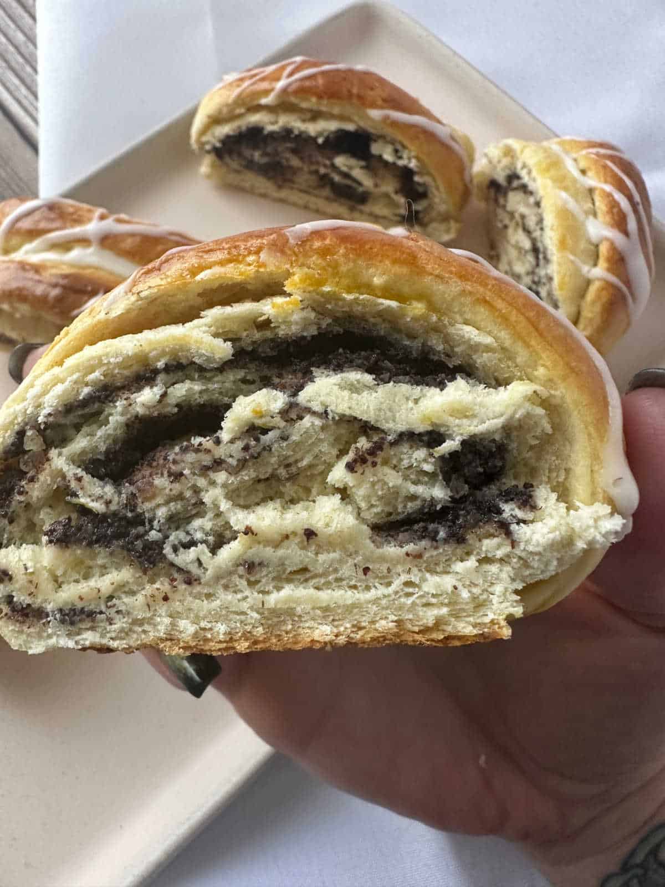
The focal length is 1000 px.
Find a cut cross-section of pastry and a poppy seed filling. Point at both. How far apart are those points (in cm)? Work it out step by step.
Cut cross-section of pastry: pixel (335, 144), depth ~ 28.8 cm
Poppy seed filling: pixel (326, 164), depth ~ 29.2 cm
Gap across the image ~ 0.5 cm
Depth gap = 29.2 - 28.8 = 0.4 cm
Total distance = sqrt(gap across the image**2 + depth gap**2) = sqrt(0.5**2 + 0.4**2) = 0.6 cm
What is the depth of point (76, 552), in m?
0.177
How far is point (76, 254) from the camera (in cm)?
27.1
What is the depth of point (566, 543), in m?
0.166
